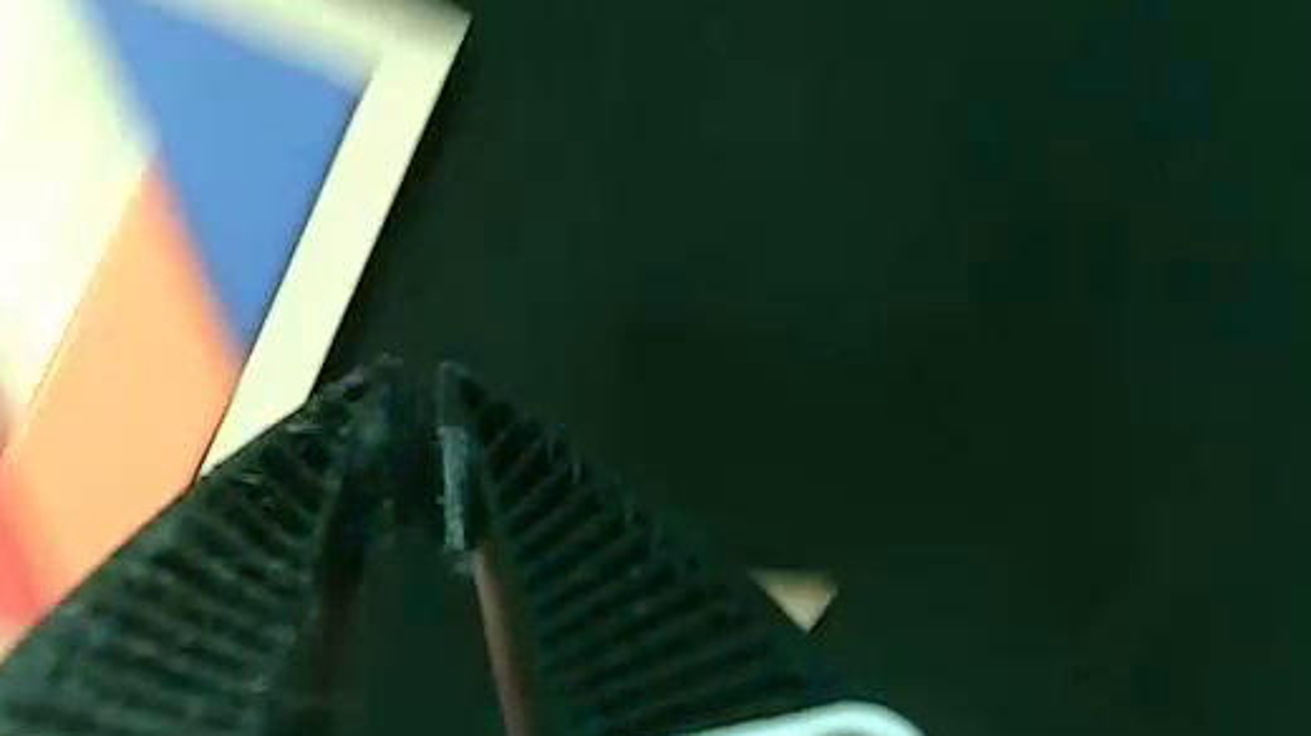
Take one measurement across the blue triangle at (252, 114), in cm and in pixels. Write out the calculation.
Physical span ≈ 2.7 cm
Endpoints: (163, 154), (334, 79)
Apparent span = √((334 - 163)² + (154 - 79)²) = 187 px
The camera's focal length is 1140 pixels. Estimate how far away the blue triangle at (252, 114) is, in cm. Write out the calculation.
Distance from the camera = focal length · physical span / apparent span = 1140 · 2.7 / 187 = 16.5 cm
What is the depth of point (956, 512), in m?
0.196
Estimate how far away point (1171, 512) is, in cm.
20.4
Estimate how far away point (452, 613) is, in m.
0.179
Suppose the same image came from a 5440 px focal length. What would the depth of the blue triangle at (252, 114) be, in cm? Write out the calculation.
Distance from the camera = focal length · physical span / apparent span = 5440 · 2.7 / 187 = 78.5 cm
